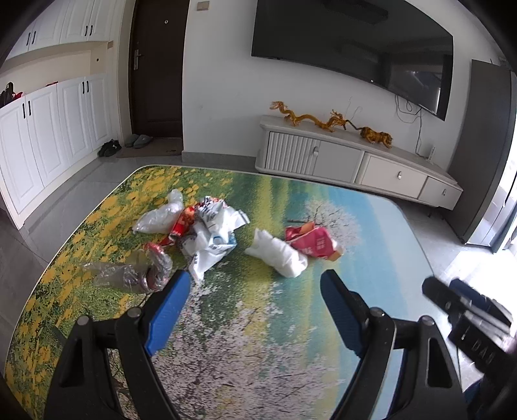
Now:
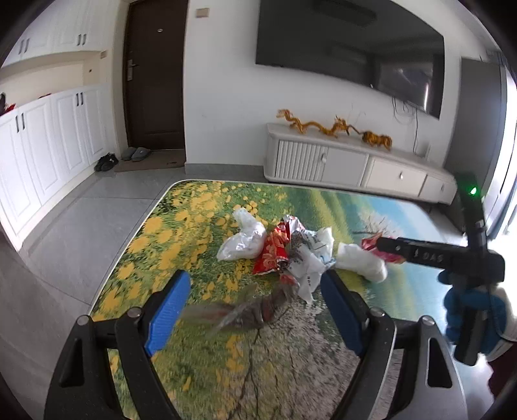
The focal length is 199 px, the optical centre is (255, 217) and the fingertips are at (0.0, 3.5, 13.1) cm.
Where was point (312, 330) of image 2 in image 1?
[191, 308]
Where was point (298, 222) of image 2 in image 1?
[221, 205]
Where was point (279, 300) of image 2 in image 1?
[155, 269]
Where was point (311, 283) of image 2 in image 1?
[199, 262]
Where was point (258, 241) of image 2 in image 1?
[171, 218]
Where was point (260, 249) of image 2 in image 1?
[170, 225]
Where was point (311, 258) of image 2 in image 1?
[198, 236]
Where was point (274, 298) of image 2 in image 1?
[154, 267]
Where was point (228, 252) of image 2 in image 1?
[142, 225]
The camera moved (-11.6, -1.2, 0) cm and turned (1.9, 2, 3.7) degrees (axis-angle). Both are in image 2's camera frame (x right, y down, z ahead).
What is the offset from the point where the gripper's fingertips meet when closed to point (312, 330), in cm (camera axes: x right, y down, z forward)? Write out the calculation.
Match in image 1: (191, 308)
Lens distortion: too large to triangulate
Depth: about 16.5 cm
Right of the camera: about 5.5 cm
Down from the camera: about 10.9 cm
From the fingertips = (right, down, depth) - fingertips = (5.5, 10.9, 16.5) - (0.0, 3.5, 13.1) = (5.5, 7.4, 3.4) cm
Would closing now pinch that exact spot? no
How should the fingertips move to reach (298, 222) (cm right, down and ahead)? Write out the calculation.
Match in image 1: (221, 205)
Lens distortion: small
Without the rotation = (221, 205) rotated by (-1.9, -2, -3.7) degrees = (213, 214)
Shift in x = 213 - 298 = -85 px
Pixels from centre = 213 - 255 = -42 px
Depth = (focal length * move right - pixels from centre * move ahead) / shift = (199 * (-11.6) - (-42) * 0) / (-85) = (-2308.4 - 0) / (-85) = -2308.4 / (-85) = 27.2 cm
Right of the camera = (x - centre x) * depth / focal length = (298 - 255) * 27.2 / 199 = 5.9 cm
Down from the camera = (y - centre y) * depth / focal length = (222 - 217) * 27.2 / 199 = 0.7 cm
From the fingertips = (right, down, depth) - fingertips = (5.9, 0.7, 27.2) - (0.0, 3.5, 13.1) = (5.9, -2.8, 14.1) cm
Would closing now pinch that exact spot? no
